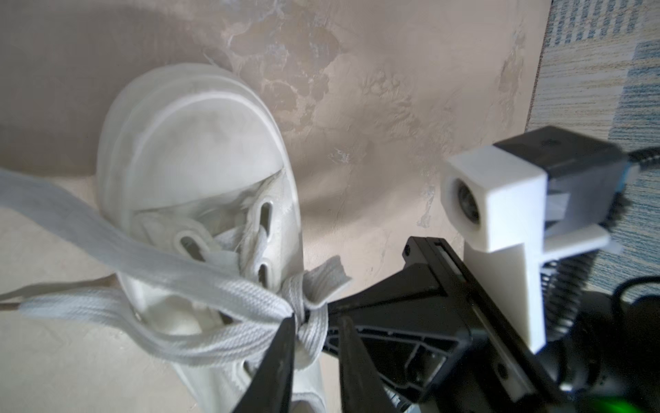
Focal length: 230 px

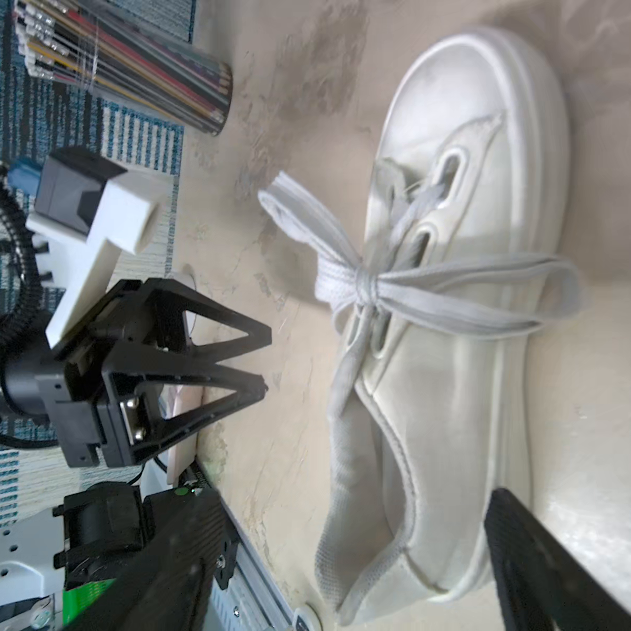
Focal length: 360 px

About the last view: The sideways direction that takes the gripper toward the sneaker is right.
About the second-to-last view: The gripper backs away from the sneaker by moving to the right.
